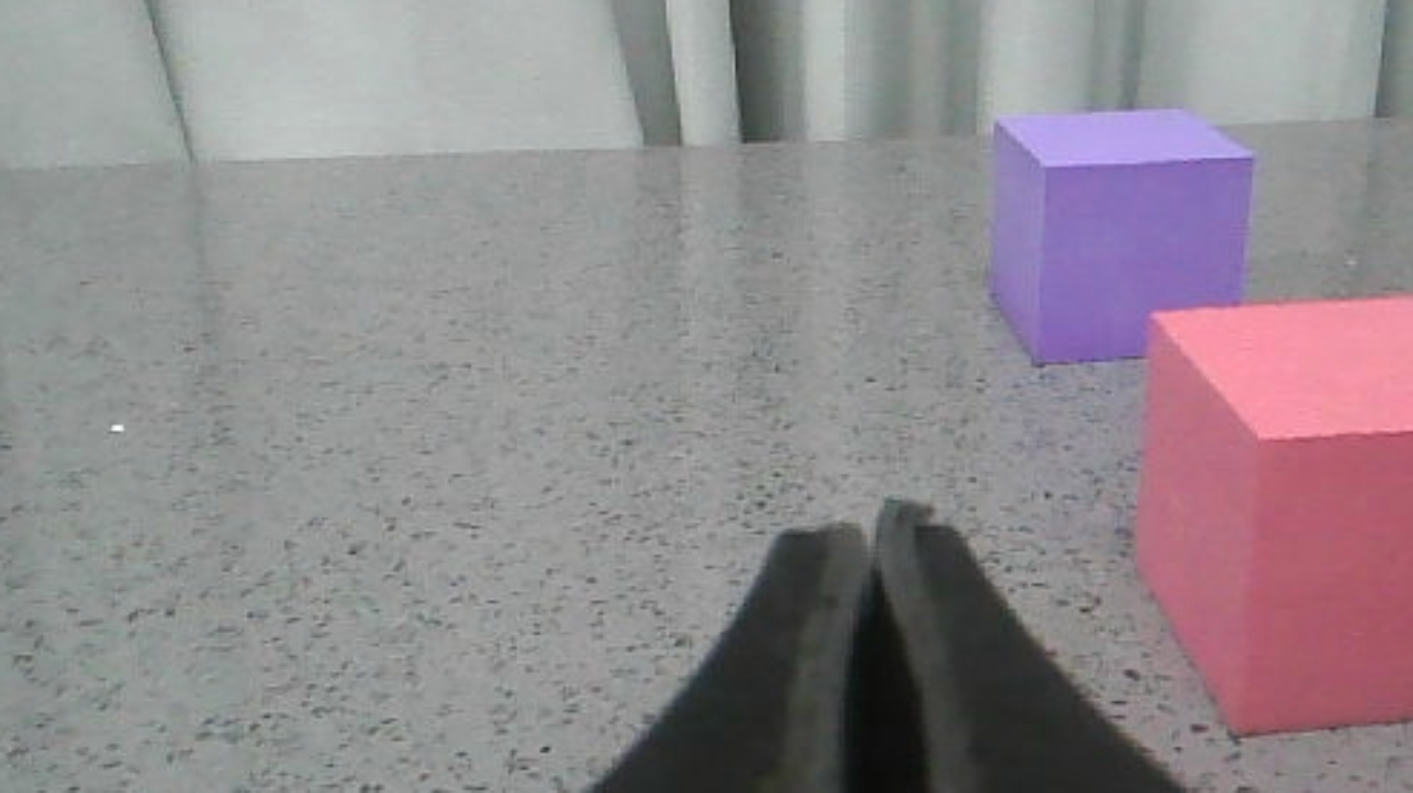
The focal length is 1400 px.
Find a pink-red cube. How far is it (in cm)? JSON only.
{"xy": [1362, 507], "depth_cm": 23.8}
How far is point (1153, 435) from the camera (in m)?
0.289
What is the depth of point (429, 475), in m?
0.348
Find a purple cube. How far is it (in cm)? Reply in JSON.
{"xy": [1118, 228], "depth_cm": 39.5}
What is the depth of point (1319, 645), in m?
0.247
